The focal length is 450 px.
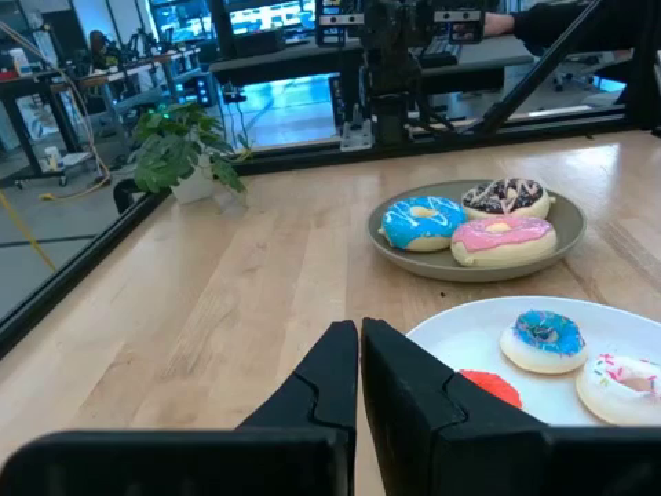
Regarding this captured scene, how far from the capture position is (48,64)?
3313mm

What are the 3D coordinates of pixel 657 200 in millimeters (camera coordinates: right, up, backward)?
(333, 48, -465)

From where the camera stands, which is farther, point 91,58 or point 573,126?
point 91,58

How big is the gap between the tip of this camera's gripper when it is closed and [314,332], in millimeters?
245

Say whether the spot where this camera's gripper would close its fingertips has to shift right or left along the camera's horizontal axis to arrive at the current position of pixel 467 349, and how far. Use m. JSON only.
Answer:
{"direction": "right", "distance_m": 0.084}

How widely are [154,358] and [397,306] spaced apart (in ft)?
0.66

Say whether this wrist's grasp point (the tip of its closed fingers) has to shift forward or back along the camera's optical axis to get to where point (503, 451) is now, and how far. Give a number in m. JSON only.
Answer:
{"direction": "back", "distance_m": 0.066}

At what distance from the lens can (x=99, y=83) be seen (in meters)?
3.43

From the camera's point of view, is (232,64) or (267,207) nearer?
(267,207)

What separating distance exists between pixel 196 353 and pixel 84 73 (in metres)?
3.94

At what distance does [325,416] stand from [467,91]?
1162 mm

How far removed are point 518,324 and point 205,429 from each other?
0.21 m

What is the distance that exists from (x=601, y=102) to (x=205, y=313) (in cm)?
72.3

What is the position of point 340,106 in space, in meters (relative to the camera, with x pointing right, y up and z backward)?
(0.021, 0.305, -0.968)

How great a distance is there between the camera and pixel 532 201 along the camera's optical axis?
1.349 feet

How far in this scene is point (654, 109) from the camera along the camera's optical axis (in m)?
0.66

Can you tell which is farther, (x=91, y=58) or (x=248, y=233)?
(x=91, y=58)

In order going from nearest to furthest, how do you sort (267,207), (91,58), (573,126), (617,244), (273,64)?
1. (617,244)
2. (267,207)
3. (573,126)
4. (273,64)
5. (91,58)

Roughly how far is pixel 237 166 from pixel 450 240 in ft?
1.46

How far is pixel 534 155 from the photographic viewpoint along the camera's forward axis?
0.63m

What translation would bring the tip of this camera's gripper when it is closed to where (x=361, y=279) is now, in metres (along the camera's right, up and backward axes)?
(0.022, -0.008, -0.301)

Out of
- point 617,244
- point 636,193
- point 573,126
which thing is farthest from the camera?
point 573,126

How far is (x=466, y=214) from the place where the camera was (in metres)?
0.42

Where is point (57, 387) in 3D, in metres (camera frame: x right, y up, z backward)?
(-0.212, -0.108, -0.333)

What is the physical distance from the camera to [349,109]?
2.858ft

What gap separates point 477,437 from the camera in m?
0.05

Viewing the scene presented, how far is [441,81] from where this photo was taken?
3.564 ft
